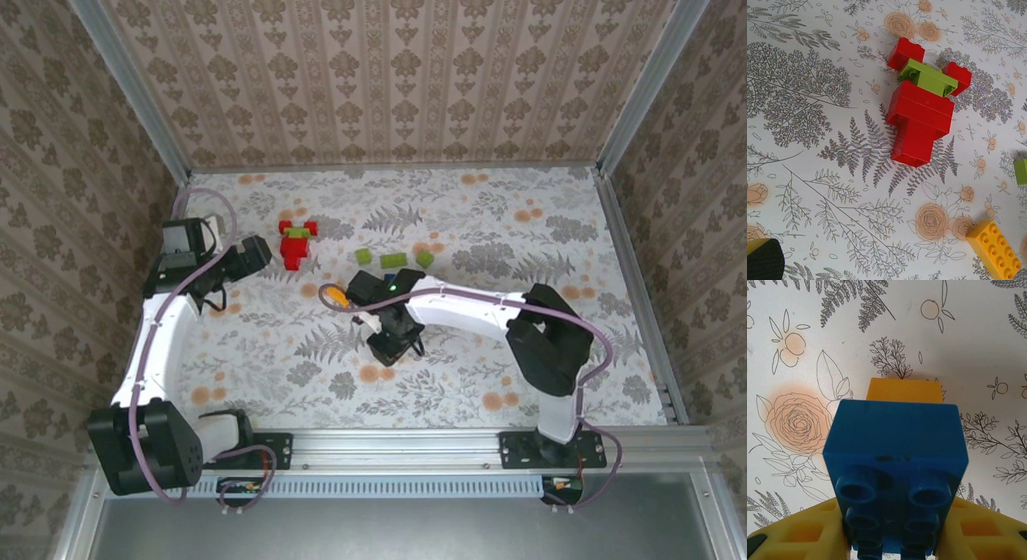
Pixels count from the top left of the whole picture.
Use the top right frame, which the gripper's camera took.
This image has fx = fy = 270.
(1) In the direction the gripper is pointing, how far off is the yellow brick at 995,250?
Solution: About 14.2 centimeters, forward only.
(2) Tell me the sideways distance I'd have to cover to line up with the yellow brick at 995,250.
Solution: About 9.5 centimeters right, I think.
